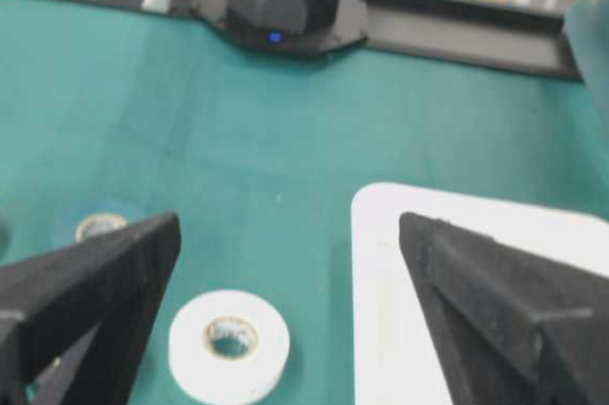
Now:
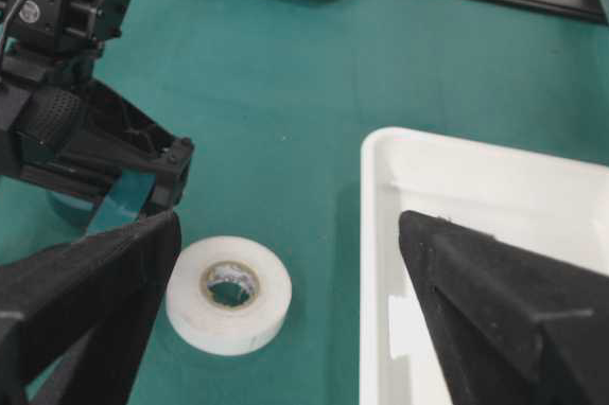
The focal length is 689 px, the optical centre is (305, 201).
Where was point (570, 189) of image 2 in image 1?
[554, 238]
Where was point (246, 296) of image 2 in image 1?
[246, 348]
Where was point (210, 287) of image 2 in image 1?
[211, 341]
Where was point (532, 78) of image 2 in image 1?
[514, 136]
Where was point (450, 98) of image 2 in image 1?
[437, 156]
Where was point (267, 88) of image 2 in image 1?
[263, 152]
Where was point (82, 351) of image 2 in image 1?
on the gripper
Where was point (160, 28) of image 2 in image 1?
[160, 99]
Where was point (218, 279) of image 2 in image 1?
[218, 333]
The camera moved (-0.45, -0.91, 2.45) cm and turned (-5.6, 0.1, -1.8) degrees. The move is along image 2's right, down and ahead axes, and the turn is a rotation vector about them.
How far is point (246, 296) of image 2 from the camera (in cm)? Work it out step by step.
Match in image 1: (246, 348)
Lens distortion: small
Corrected for the turn = (246, 348) rotated by (5.6, -0.1, 1.8) degrees = (242, 277)
Parallax in y = 277 − 296 = -19 px
Pixels from centre = 277 − 201 = 76 px
Depth = (focal length × move down − pixels from centre × move ahead) ÷ parallax = (689 × (-0.91) − 76 × 2.45) ÷ (-19) = (-626.99 − 186.2) ÷ (-19) = -813.19 ÷ (-19) = 42.8 cm
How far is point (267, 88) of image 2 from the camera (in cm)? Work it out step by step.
Match in image 1: (263, 152)
Lens distortion: small
Corrected for the turn = (263, 152) rotated by (5.6, -0.1, 1.8) degrees = (264, 82)
Parallax in y = 82 − 88 = -6 px, too small to triangulate
Depth by eye ≈ 57.4 cm
